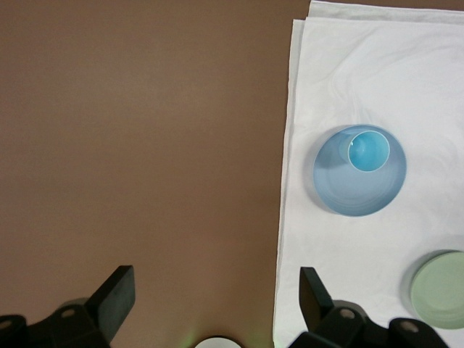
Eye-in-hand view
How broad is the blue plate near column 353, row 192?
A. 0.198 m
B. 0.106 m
A
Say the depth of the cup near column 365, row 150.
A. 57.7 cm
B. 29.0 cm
A
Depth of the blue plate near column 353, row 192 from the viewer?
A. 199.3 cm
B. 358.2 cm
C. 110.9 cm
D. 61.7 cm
D
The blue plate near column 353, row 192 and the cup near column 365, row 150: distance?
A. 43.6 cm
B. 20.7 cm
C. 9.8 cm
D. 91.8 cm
C
